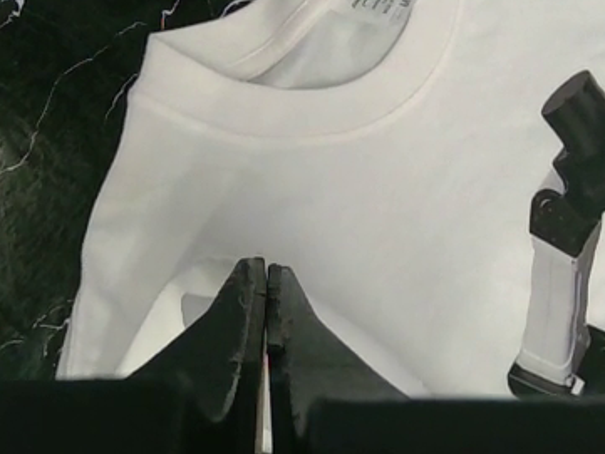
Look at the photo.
[request] What distance is the spot at pixel [491, 2] from the camera at?
[reply] 324 millimetres
[request] Estimate the distance from the camera to the spot at pixel [387, 61].
[reply] 308 millimetres
[request] Tell me the distance between the spot at pixel [69, 436] and the spot at pixel [423, 186].
[reply] 294 millimetres
[request] 400 millimetres: is the spot at pixel [71, 133] farther than that from the camera? Yes or no?
[reply] no
